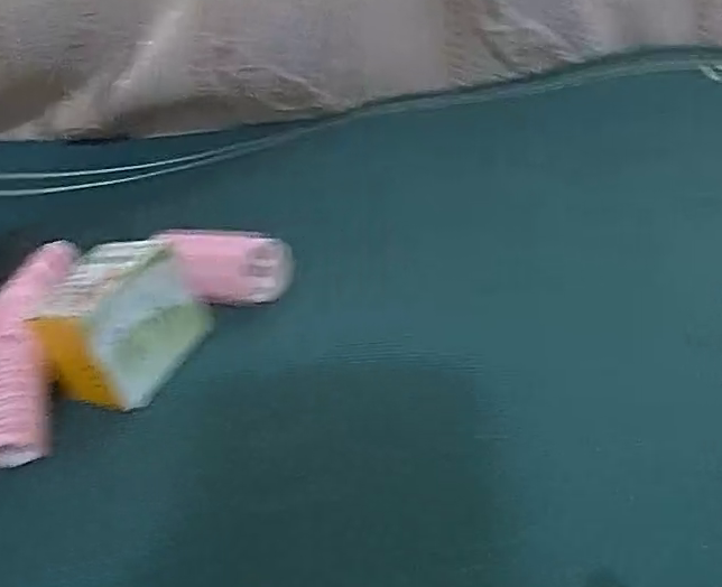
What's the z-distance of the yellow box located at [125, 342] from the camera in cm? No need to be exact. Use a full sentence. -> Relative to the camera, the yellow box located at [125, 342] sits at a depth of 24 centimetres.
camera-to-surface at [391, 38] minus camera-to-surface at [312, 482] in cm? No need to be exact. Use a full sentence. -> Depth-wise, the surface at [391, 38] exceeds the surface at [312, 482] by 25 centimetres.
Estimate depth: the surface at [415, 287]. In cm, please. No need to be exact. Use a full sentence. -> From the viewpoint of this photo, the surface at [415, 287] is 26 centimetres away.
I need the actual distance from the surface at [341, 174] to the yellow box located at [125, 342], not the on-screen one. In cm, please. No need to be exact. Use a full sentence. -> The estimated distance from the yellow box located at [125, 342] to the surface at [341, 174] is 17 centimetres.
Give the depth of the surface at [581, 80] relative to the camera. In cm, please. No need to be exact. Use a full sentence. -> In camera coordinates, the surface at [581, 80] has a depth of 40 centimetres.
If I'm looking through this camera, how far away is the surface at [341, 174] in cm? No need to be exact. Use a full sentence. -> The estimated depth of the surface at [341, 174] from the camera is 38 centimetres.
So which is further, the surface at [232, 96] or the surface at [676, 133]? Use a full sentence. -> Between the surface at [676, 133] and the surface at [232, 96], the one that lies farther from the camera is the surface at [232, 96].
